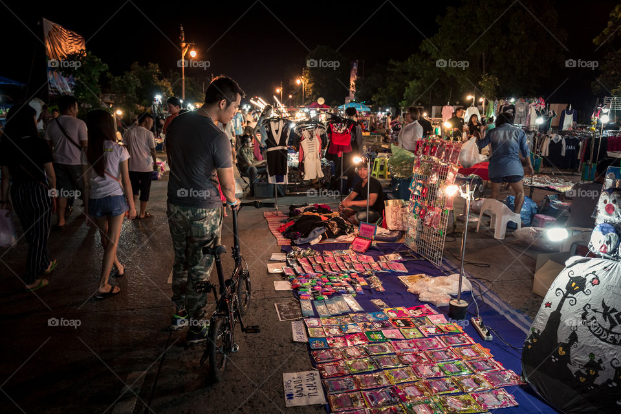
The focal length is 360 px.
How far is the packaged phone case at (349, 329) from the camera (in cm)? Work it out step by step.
Endpoints: (341, 329), (359, 327)
Real size ≈ 19.2 cm
Apparent size = √((359 − 341)² + (329 − 327)²) = 18 px
Depth = focal length × real size ÷ apparent size = 360 × 19.2 ÷ 18 = 384.0 cm
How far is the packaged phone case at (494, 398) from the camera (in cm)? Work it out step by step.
Endpoints: (470, 393), (518, 404)
Real size ≈ 38.5 cm
Apparent size = √((518 − 470)² + (404 − 393)²) = 49 px
Depth = focal length × real size ÷ apparent size = 360 × 38.5 ÷ 49 = 282.9 cm
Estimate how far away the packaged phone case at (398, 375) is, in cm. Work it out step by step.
Endpoints: (383, 371), (418, 379)
Real size ≈ 30.5 cm
Apparent size = √((418 − 383)² + (379 − 371)²) = 36 px
Depth = focal length × real size ÷ apparent size = 360 × 30.5 ÷ 36 = 305.0 cm
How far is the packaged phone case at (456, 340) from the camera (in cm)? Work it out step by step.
Endpoints: (439, 337), (474, 342)
Real size ≈ 36.2 cm
Apparent size = √((474 − 439)² + (342 − 337)²) = 35 px
Depth = focal length × real size ÷ apparent size = 360 × 36.2 ÷ 35 = 372.3 cm
